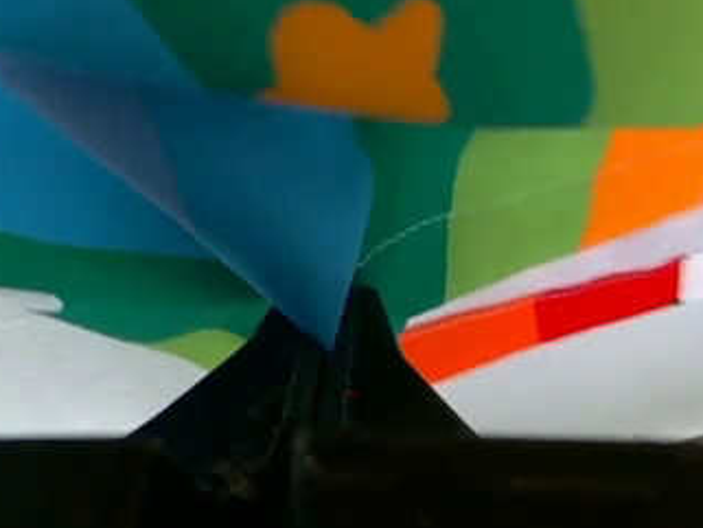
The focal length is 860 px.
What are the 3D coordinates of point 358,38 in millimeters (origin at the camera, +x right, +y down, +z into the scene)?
(1, -35, 130)

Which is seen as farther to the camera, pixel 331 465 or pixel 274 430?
pixel 274 430

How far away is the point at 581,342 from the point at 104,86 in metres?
0.160

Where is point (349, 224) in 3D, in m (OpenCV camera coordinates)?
(0.000, -0.007, 0.149)

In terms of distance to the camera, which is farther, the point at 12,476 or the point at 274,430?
the point at 274,430

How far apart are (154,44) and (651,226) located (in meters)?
0.130

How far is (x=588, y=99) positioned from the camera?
0.158m

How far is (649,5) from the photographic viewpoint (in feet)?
0.467

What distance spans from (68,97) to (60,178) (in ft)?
0.050

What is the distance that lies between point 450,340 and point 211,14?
116 mm

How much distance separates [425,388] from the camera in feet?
0.313

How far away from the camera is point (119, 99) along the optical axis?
125 mm

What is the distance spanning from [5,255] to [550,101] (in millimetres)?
98

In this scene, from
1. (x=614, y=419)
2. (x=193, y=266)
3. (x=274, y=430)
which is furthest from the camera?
(x=614, y=419)

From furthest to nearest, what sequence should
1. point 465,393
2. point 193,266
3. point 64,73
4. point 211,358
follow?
point 465,393 > point 211,358 > point 193,266 > point 64,73

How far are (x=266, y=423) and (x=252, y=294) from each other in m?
0.081

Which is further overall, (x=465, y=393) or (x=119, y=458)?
(x=465, y=393)

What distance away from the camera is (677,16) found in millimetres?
147

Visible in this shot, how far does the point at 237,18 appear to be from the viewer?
4.76 inches

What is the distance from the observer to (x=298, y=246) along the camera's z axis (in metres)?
0.139

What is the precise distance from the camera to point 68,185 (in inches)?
5.21

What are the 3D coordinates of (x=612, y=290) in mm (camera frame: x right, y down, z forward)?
(66, 7, 219)

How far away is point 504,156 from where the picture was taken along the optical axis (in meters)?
0.165
